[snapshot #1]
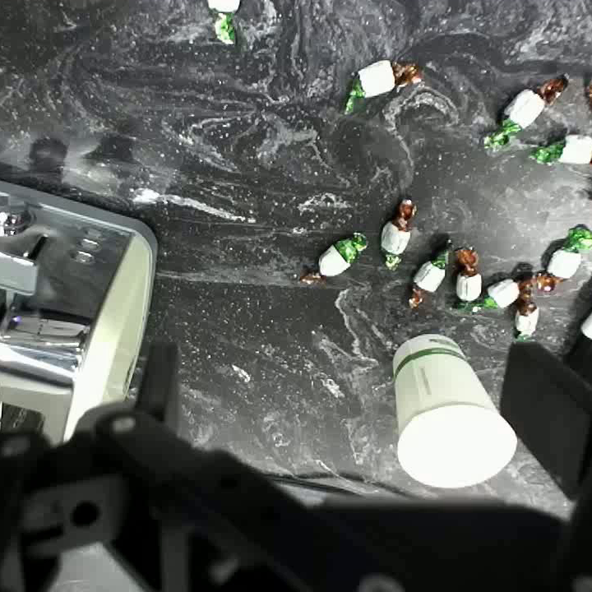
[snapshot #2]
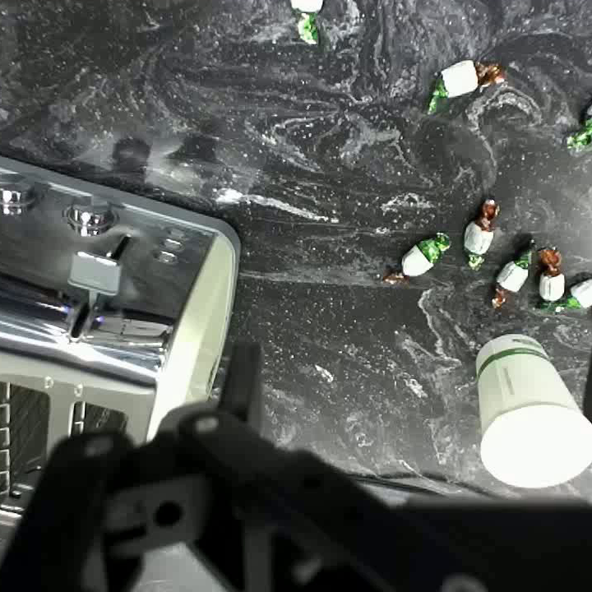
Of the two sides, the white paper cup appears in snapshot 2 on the right.
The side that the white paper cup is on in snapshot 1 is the right.
